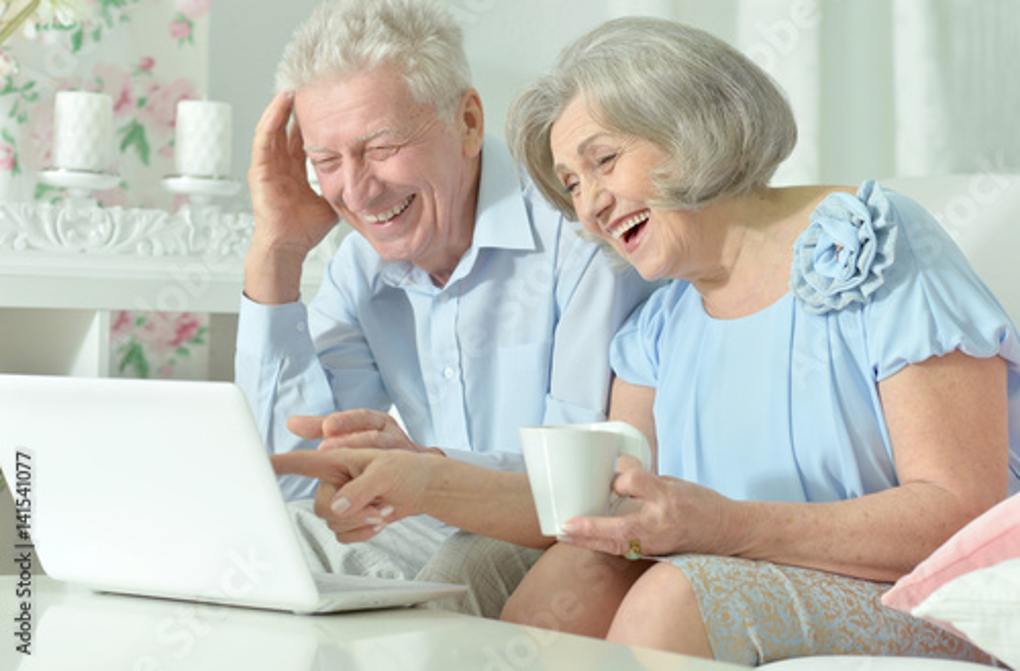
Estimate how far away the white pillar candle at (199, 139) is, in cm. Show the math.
Edge pixels: (203, 100), (203, 177)
Physical size ≈ 9.1 cm
Size in the image = 177 − 100 = 77 px
Focal length ≈ 2300 px
Distance = focal length × physical size ÷ size in the image = 2300 × 9.1 ÷ 77 = 271.8 cm
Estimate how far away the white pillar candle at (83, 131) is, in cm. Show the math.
Edge pixels: (83, 91), (83, 171)
Physical size ≈ 9.1 cm
Size in the image = 171 − 91 = 80 px
Distance = focal length × physical size ÷ size in the image = 2300 × 9.1 ÷ 80 = 261.6 cm
